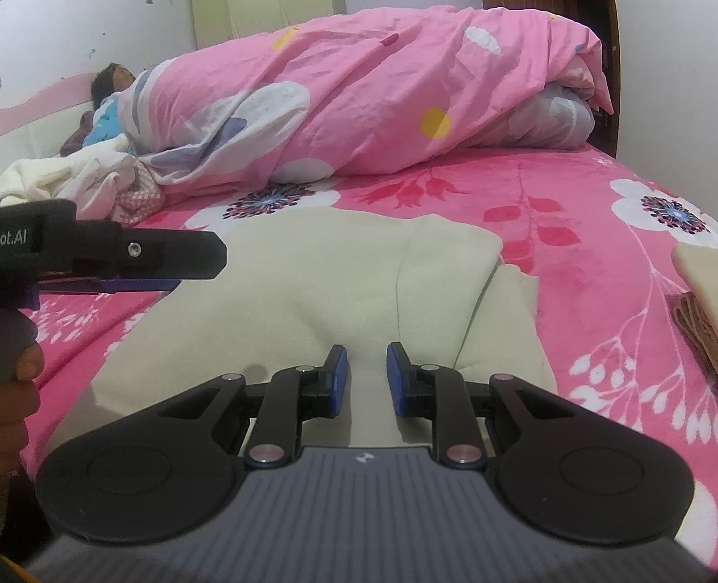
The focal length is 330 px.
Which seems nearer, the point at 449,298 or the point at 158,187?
the point at 449,298

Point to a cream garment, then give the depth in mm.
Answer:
(314, 278), 170 mm

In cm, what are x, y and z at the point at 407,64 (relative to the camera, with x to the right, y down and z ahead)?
(6.6, -33.3, 44.5)

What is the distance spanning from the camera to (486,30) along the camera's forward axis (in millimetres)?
486

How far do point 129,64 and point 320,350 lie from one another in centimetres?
212.9

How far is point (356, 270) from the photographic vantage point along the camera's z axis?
0.18 meters

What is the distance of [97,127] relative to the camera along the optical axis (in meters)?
0.83

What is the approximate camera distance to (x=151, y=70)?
0.46 meters

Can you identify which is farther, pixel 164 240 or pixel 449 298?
pixel 449 298

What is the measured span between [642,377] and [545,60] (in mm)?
613

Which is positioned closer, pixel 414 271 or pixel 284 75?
pixel 414 271

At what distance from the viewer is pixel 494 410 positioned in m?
0.08

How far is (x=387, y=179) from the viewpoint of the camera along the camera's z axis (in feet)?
1.59

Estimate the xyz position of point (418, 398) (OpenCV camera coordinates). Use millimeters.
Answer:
(15, 34, 91)

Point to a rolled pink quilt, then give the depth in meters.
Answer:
(382,103), 0.430 meters

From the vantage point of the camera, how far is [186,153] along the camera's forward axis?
0.47 meters

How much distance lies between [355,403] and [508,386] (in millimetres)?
70

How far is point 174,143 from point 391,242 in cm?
49.4

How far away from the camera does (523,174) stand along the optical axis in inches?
18.12
